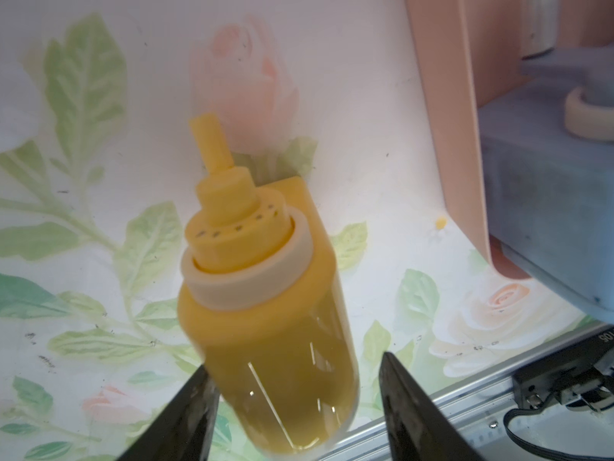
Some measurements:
point 139,60 compared to point 497,390, nearer: point 139,60
farther from camera (point 325,19 vs point 361,134): point 361,134
point 362,100 range from camera: 0.120 m
